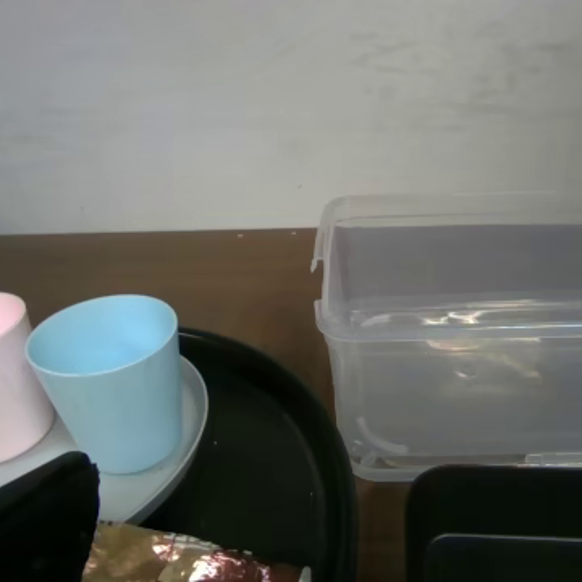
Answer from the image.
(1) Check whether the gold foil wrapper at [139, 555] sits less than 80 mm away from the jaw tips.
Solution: no
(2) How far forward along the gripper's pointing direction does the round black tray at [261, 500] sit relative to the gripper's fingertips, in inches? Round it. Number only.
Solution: 6
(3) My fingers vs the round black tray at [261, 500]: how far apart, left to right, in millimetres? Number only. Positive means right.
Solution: -48
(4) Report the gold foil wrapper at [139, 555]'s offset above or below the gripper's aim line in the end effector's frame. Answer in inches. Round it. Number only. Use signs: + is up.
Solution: -5
